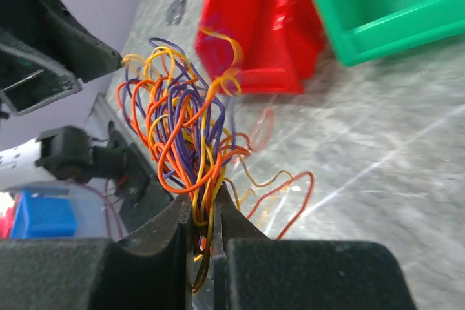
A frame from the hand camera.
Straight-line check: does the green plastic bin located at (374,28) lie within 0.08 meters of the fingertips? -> no
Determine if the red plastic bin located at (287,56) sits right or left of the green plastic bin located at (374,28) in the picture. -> left
